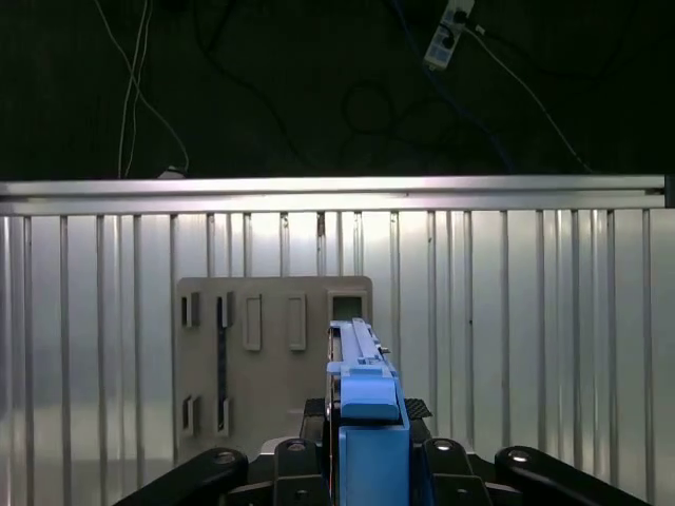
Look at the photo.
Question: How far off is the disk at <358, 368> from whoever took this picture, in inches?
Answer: 5.6

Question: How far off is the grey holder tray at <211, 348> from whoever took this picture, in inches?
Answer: 17.2

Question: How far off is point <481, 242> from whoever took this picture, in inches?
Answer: 17.7

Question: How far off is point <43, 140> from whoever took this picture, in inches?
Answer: 49.8

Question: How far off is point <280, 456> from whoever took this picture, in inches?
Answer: 4.5

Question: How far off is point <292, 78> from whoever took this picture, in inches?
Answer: 49.3

